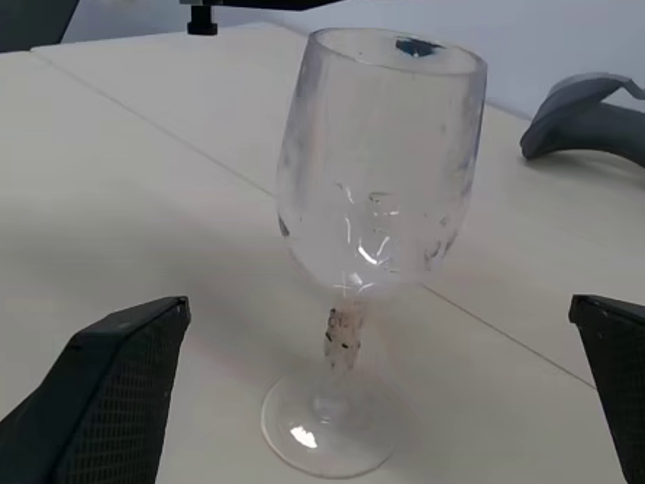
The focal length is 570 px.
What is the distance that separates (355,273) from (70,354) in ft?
0.471

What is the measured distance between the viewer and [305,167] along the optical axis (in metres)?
0.199

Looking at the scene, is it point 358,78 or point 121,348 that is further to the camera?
point 358,78

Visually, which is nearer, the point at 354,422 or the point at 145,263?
the point at 354,422

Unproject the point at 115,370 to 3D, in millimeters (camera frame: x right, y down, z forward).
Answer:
(-26, 16, 70)

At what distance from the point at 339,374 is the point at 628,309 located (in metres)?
0.186

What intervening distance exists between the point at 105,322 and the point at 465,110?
145 mm

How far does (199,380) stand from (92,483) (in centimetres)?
22.8

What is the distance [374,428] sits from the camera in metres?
0.272

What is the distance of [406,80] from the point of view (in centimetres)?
17.7

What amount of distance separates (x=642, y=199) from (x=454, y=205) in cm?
41.7

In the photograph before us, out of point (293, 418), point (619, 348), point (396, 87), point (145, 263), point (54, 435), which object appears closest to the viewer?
point (54, 435)

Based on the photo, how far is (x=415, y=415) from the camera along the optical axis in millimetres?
281

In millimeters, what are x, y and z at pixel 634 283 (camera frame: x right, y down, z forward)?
(229, 31, 412)

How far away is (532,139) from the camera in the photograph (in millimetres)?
559

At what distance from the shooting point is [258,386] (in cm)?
28.4

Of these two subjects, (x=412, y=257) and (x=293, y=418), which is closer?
(x=412, y=257)

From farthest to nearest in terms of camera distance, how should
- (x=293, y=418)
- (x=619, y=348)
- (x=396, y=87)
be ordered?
(x=293, y=418) → (x=396, y=87) → (x=619, y=348)

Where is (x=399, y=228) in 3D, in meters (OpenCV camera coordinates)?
(0.027, -0.004, 0.199)

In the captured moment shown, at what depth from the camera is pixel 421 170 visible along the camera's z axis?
0.626 ft

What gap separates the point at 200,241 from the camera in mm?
389

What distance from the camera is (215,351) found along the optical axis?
0.302 meters

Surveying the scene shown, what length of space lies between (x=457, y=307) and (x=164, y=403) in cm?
29.6
